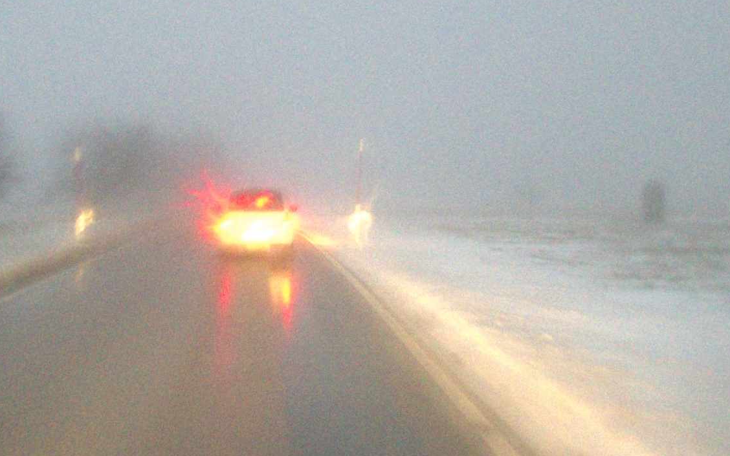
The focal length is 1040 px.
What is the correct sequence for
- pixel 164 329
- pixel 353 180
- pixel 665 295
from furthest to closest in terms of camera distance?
pixel 353 180
pixel 665 295
pixel 164 329

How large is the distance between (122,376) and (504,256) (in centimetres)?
1665

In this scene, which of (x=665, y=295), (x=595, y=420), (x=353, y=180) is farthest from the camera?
(x=353, y=180)

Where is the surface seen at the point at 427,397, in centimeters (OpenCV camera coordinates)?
(44, 114, 753)

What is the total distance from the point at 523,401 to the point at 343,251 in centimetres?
1582

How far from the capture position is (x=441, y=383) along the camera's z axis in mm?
8150

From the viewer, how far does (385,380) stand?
8.10m

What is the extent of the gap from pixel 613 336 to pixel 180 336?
4527mm

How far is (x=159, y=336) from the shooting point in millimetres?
10153

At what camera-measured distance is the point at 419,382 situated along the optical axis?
27.0 feet

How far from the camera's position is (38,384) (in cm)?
772

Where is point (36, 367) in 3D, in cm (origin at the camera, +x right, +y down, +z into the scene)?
(-266, 108, 837)

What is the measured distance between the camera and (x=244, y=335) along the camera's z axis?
10.3 m

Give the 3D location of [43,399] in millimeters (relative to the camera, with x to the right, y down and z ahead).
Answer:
(-2245, 1142, 7225)

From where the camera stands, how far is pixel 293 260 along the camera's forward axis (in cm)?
2175

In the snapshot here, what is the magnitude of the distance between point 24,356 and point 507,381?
4094mm

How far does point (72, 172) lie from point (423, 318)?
49.0 feet

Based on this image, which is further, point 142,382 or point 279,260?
point 279,260

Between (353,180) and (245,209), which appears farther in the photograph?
(353,180)

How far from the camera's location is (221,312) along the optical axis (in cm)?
1225

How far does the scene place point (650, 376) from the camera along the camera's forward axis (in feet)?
28.3

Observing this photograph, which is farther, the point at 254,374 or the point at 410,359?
the point at 410,359

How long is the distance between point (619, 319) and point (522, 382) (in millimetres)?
4900
